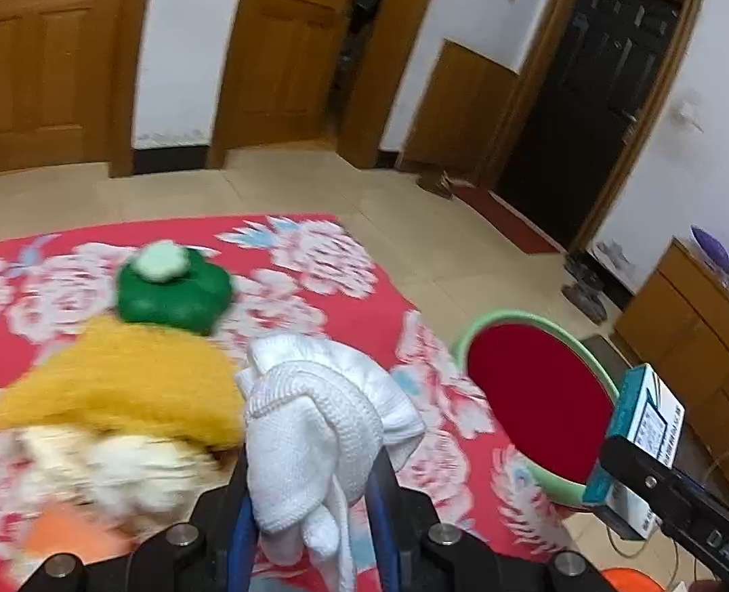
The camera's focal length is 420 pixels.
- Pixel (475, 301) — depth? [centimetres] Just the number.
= 157
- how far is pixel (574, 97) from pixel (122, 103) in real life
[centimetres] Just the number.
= 258
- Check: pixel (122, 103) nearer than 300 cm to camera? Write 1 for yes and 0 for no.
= 1
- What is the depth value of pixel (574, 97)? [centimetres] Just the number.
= 229
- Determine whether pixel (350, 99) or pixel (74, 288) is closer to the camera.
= pixel (74, 288)
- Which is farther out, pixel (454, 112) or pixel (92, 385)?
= pixel (454, 112)
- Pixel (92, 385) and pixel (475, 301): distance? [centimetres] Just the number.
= 153
